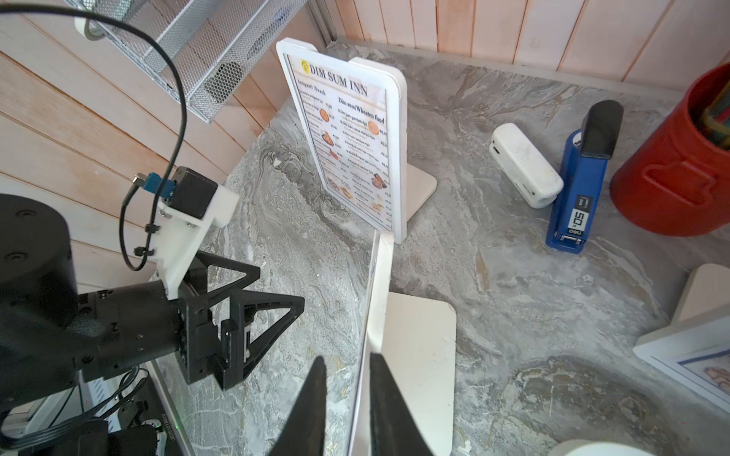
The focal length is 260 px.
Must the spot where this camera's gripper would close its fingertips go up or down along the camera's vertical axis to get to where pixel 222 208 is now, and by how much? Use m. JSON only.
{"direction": "up", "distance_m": 0.063}

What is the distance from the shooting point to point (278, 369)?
0.366 m

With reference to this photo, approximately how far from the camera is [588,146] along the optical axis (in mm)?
268

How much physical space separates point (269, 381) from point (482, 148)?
1.439 feet

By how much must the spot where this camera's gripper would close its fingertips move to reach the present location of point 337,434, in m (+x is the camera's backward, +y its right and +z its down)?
(-0.213, -0.016, 0.186)

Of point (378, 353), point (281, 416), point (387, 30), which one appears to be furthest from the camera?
point (387, 30)

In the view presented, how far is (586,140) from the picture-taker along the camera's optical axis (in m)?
0.270

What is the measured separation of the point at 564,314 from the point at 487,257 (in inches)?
3.50

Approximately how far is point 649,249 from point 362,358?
1.131 feet

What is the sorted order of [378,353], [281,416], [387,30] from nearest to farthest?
[378,353] → [281,416] → [387,30]

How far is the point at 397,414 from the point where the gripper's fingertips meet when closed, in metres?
0.033

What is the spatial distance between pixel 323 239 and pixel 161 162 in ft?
1.204

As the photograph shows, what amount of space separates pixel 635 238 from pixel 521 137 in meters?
0.152

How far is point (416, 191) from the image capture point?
0.378m

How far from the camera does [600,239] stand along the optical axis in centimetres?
28.1

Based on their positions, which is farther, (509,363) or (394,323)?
(394,323)

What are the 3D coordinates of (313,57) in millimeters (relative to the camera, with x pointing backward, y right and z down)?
(-237, -34, -145)

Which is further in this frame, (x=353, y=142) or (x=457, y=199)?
(x=457, y=199)

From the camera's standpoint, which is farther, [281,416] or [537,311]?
[281,416]

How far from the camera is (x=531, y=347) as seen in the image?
0.886ft

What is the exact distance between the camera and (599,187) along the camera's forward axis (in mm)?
262

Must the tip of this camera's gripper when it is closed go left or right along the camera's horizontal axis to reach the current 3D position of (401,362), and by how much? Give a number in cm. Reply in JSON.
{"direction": "right", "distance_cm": 6.2}

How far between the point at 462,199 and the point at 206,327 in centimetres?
32.7

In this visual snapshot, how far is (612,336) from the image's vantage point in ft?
0.819

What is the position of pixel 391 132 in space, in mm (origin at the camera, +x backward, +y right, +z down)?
(-224, 36, -76)

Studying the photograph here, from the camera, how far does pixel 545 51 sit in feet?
1.245

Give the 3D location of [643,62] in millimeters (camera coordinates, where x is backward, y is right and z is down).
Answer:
(-326, 376, -193)
